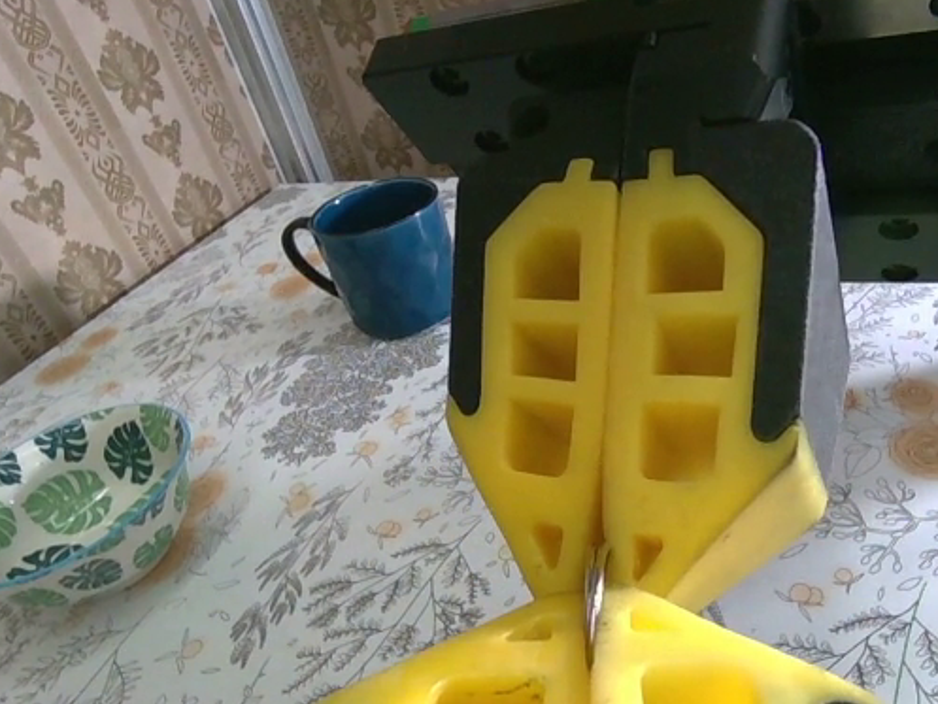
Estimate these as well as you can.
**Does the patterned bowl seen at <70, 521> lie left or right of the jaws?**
left

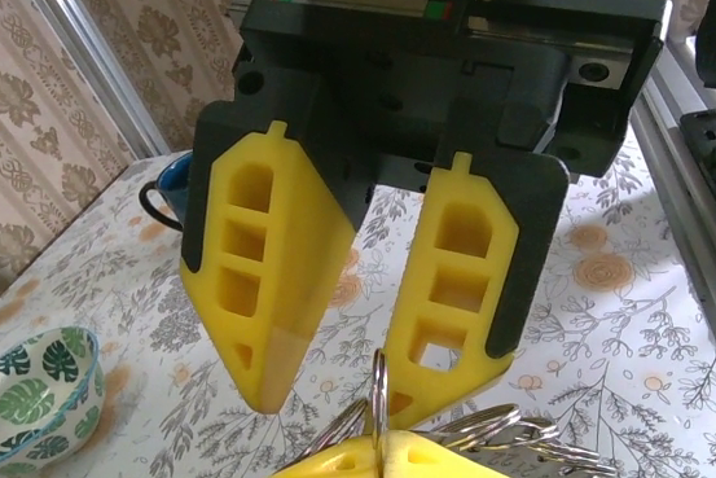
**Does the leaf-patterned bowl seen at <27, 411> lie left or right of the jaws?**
left

